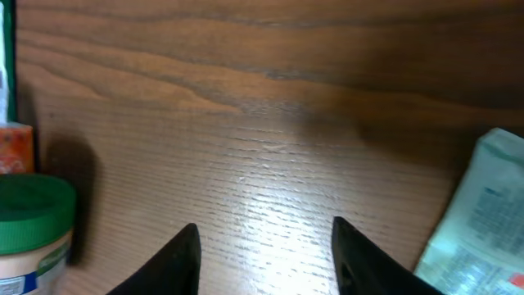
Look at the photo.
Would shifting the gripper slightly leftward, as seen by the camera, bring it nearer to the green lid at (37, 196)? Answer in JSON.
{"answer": "yes"}
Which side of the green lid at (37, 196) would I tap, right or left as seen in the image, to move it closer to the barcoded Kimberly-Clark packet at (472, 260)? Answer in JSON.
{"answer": "left"}
